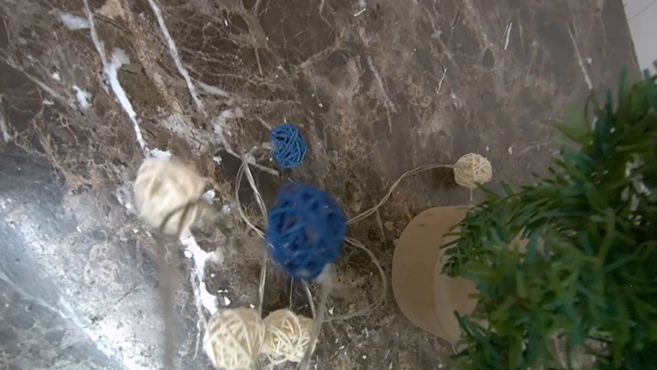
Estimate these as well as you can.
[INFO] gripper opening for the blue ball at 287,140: 1.1 inches
